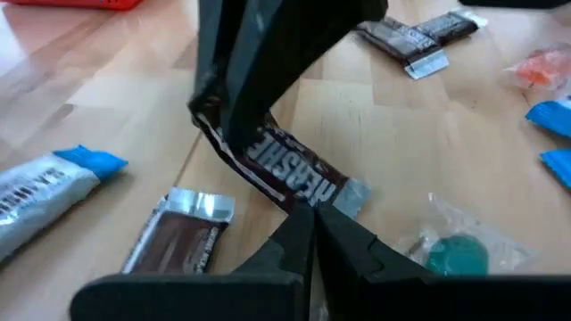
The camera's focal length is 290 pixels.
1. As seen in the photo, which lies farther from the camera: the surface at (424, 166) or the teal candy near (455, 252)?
surface at (424, 166)
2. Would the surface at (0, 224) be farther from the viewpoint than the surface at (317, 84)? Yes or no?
No.
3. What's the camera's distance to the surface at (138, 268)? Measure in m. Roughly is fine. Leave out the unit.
0.09
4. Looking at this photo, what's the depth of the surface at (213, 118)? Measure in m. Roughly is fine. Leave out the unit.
0.11
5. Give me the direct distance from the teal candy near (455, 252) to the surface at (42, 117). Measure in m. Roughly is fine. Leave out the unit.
0.21
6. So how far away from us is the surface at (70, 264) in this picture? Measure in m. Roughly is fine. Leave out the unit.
0.10
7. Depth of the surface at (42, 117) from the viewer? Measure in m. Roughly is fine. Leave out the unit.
0.16
